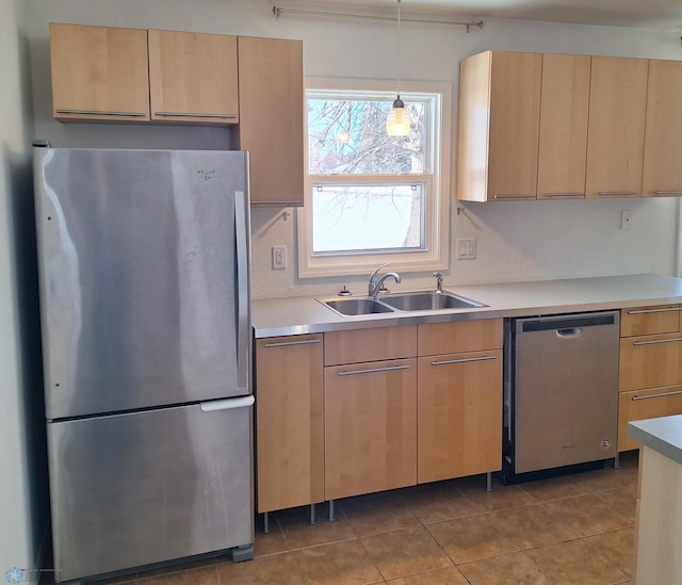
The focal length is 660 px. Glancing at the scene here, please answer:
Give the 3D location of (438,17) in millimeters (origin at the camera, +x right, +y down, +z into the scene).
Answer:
(503, -1419, 3418)

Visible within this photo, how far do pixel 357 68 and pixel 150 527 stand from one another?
7.60ft

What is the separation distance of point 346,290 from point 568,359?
1141 millimetres

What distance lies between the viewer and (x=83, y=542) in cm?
240

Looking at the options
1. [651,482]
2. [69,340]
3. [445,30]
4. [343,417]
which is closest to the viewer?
[651,482]

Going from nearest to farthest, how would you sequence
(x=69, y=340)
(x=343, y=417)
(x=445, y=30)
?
(x=69, y=340)
(x=343, y=417)
(x=445, y=30)

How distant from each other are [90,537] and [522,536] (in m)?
1.74

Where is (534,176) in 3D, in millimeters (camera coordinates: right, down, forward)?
(983, -591, 3367)

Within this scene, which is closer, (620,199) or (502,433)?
(502,433)

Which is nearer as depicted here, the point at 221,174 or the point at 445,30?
the point at 221,174

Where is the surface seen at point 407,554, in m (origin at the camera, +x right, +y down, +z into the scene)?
(0.27, 1.06, 2.69)

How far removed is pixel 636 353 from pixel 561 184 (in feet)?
3.05

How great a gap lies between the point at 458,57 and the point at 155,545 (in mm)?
2752

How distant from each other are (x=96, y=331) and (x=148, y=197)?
50cm

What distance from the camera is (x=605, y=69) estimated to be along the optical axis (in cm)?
339

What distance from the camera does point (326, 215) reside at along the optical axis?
3457 mm

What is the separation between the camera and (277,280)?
3330 millimetres

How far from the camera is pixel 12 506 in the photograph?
2074 mm

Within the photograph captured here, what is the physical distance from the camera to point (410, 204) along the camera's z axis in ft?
11.9

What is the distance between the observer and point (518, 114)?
10.8 ft

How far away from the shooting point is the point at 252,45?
2.82 meters

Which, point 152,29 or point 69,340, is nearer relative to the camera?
point 69,340

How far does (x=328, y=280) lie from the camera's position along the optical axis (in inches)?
135
